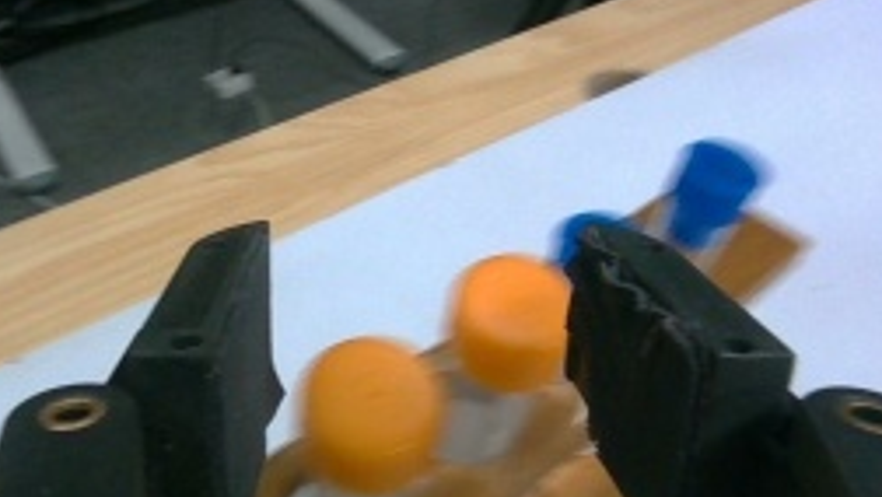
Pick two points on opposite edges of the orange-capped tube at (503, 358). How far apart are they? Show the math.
Physical size: about 1.7 cm
Edges: (454, 356), (563, 362)
Size in the image = sqrt((563 - 454)^2 + (362 - 356)^2) = 109 px
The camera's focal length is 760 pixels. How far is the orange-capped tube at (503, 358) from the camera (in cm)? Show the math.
Distance from the camera = focal length * physical size / size in the image = 760 * 1.7 / 109 = 11.9 cm
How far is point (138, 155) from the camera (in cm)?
138.8
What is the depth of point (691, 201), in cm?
15.4
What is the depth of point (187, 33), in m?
1.71
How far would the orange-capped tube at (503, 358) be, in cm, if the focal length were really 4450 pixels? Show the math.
Distance from the camera = focal length * physical size / size in the image = 4450 * 1.7 / 109 = 69.4 cm
